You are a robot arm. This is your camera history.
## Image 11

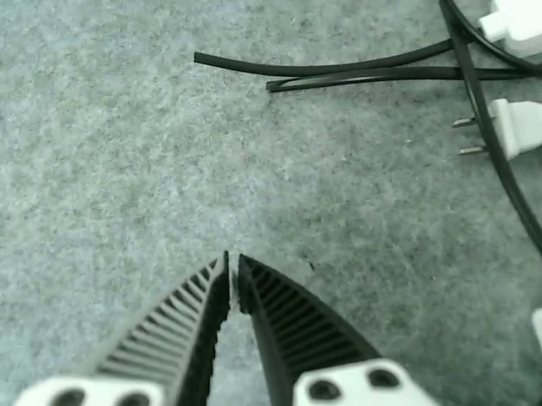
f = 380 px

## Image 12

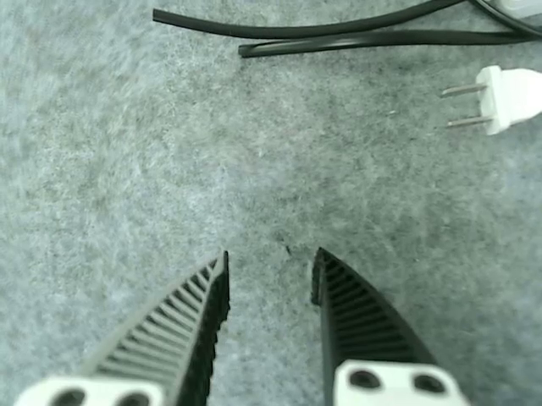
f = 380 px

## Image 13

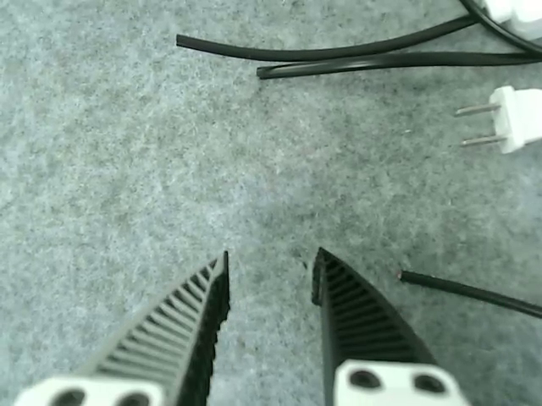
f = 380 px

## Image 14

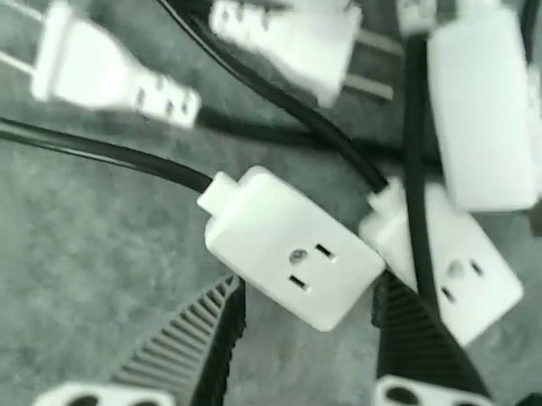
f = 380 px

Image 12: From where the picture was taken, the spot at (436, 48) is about 16 cm away.
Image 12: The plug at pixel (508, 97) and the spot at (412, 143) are 4 cm apart.
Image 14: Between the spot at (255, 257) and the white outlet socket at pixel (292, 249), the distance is 1 cm.
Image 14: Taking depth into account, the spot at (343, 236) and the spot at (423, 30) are 6 cm apart.
